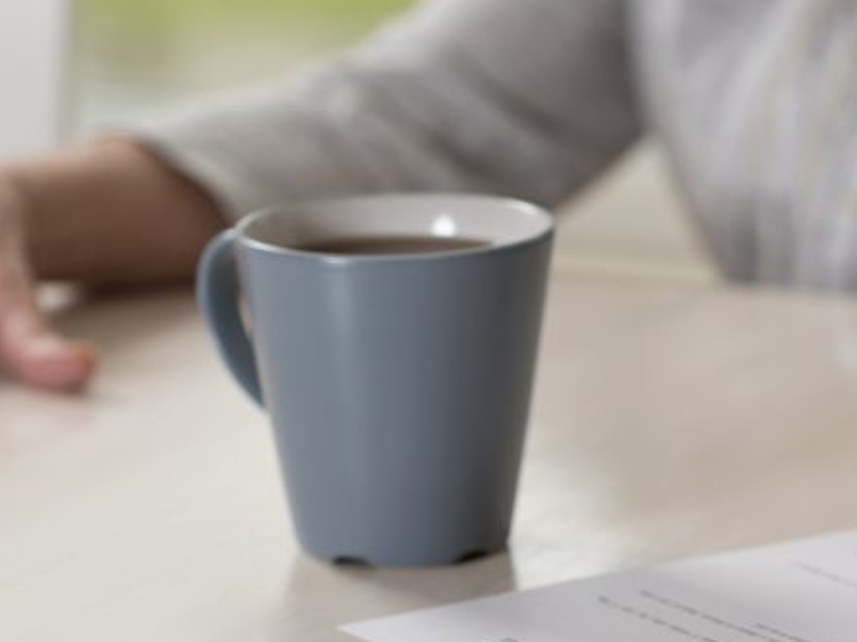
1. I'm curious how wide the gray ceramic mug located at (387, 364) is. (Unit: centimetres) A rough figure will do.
For the gray ceramic mug located at (387, 364), the width is 9 centimetres.
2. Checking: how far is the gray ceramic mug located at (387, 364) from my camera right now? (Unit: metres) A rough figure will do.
From the lens, the gray ceramic mug located at (387, 364) is about 1.02 metres away.
